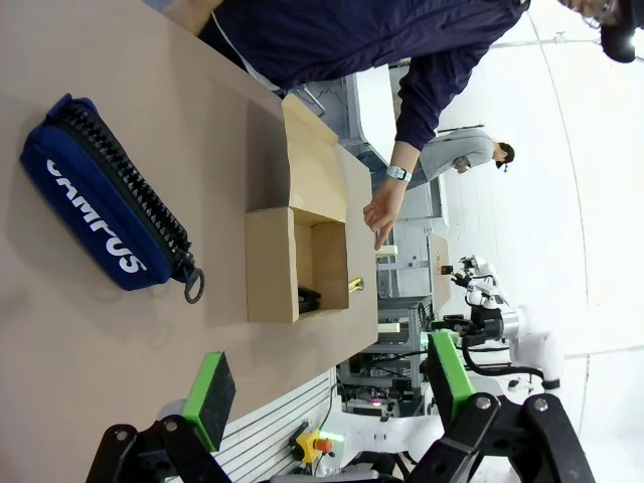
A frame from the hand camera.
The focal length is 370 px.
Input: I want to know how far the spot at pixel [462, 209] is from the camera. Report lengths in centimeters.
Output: 403.8
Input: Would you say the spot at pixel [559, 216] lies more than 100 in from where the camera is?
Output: Yes.
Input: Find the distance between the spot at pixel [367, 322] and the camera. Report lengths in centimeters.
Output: 111.4
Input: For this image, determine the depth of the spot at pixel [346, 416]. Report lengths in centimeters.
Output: 105.4
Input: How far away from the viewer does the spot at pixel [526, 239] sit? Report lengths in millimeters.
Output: 3700
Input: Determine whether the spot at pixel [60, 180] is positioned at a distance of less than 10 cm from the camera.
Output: No.
